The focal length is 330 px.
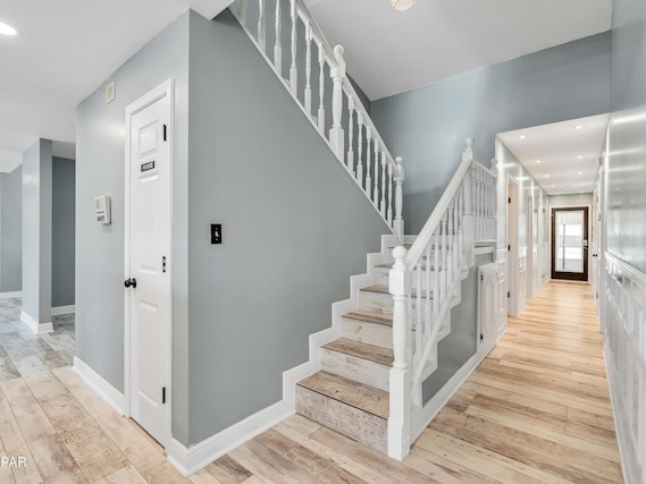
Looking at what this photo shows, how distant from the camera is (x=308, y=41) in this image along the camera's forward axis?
260cm

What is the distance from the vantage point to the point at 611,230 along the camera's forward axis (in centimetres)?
272

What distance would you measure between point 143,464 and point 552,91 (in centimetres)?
494

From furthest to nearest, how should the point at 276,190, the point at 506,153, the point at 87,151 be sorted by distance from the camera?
the point at 506,153, the point at 87,151, the point at 276,190

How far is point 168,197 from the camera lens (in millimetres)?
1809

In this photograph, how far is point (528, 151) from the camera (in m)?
4.90

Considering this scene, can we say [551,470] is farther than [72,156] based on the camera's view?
No

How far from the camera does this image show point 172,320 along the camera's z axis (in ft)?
5.88

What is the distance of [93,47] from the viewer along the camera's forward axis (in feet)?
6.72

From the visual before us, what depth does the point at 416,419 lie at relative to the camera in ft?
6.68

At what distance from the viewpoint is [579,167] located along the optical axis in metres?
6.04

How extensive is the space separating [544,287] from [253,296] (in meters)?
8.99

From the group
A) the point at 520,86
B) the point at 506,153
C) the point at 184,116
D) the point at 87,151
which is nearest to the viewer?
the point at 184,116

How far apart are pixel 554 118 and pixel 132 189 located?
4.24 meters

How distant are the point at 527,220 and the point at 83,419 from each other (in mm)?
7145

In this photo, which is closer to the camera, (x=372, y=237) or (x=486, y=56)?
(x=372, y=237)

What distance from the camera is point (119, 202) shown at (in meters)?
2.31

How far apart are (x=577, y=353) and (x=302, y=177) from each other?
3.63 meters

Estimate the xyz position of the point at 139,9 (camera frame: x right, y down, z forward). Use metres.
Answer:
(-0.99, -1.24, 1.72)

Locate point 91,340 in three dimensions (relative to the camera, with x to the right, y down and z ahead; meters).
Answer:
(-1.95, 0.83, 2.69)

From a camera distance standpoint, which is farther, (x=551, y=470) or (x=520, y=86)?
(x=520, y=86)

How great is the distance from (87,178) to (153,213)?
52.1 inches

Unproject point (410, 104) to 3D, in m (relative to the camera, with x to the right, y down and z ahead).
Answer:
(1.20, -1.91, 4.64)
